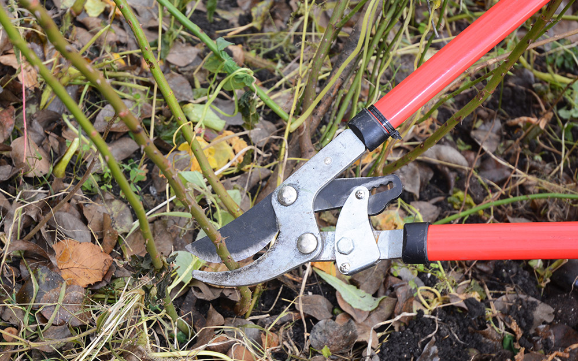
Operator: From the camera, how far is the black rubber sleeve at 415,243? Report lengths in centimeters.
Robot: 48.2
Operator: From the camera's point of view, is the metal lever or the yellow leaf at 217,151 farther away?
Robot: yellow leaf
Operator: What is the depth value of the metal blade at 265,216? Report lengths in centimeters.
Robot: 51.3
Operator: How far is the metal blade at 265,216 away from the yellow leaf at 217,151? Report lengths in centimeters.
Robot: 16.3
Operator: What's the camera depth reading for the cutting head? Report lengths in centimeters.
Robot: 50.3
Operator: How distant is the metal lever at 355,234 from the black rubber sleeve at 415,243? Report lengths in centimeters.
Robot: 4.6
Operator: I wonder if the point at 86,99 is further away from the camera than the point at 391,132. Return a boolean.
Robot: true
